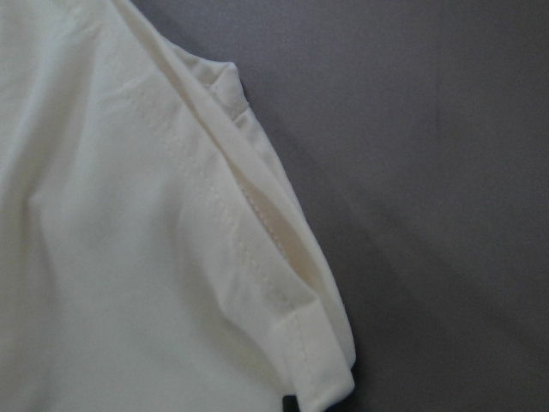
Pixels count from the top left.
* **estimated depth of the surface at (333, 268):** 162 millimeters
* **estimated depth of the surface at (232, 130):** 164 millimeters
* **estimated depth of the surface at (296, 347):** 149 millimeters
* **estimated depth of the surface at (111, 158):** 168 millimeters
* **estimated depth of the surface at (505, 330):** 150 millimeters
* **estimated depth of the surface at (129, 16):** 181 millimeters
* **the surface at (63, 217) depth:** 167 millimeters
